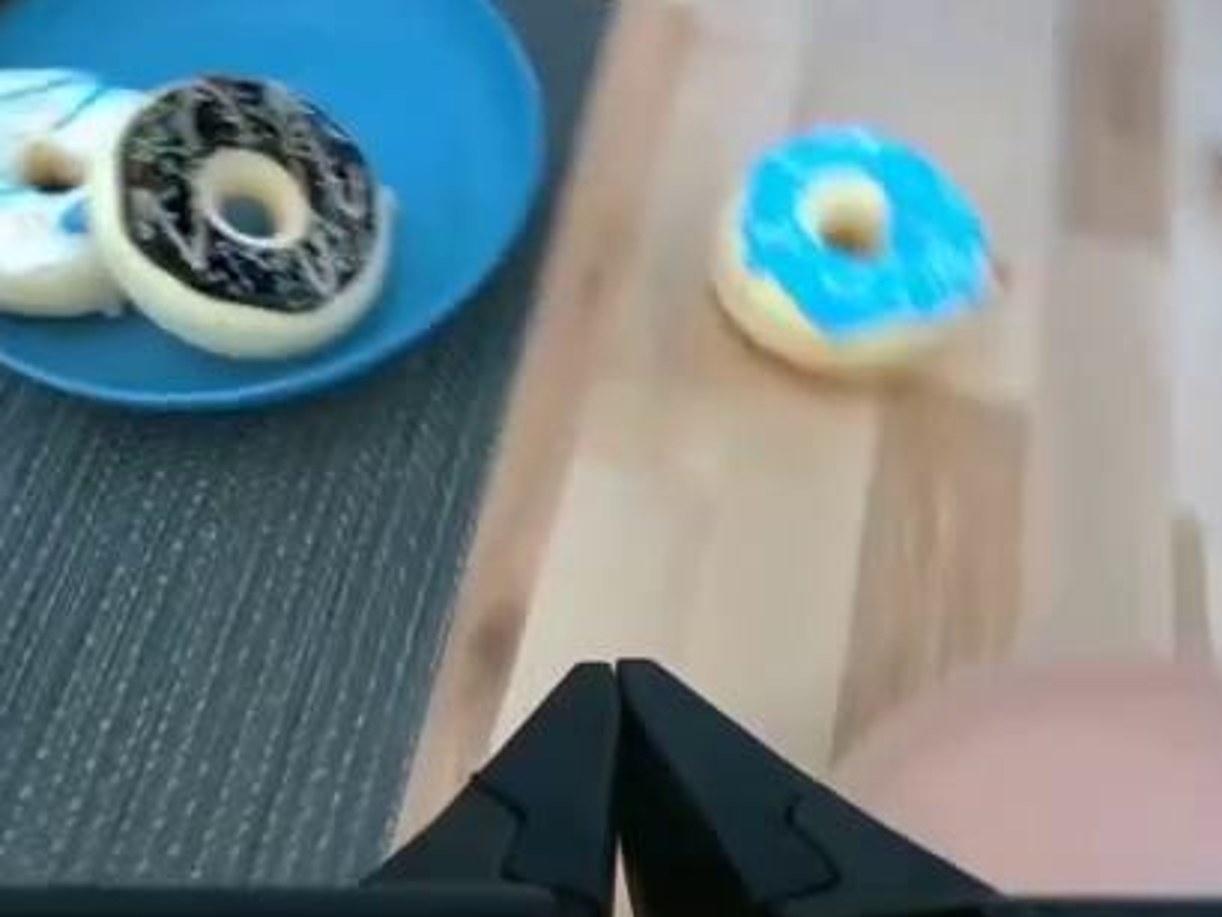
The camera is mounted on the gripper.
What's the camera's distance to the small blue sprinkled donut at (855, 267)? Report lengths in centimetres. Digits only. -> 28.3
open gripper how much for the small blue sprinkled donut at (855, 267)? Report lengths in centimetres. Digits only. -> 8.1
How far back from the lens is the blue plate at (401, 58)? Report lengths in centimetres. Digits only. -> 33.7
